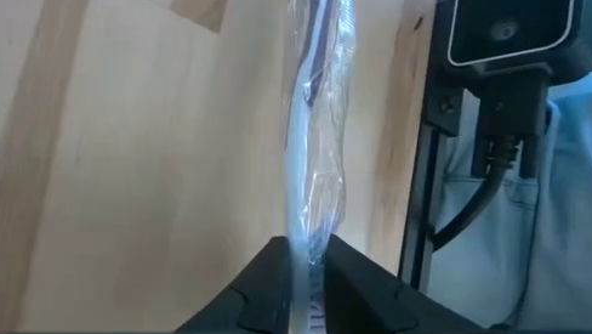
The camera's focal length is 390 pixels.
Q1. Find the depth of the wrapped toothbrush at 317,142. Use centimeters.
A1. 10.7

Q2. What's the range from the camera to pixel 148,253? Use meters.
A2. 0.100

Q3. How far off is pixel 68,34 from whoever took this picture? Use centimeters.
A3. 9.1

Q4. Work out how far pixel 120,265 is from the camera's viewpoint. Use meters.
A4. 0.095

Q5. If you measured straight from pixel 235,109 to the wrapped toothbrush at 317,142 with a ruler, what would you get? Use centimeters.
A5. 2.8

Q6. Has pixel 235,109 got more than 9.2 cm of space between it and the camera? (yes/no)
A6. yes

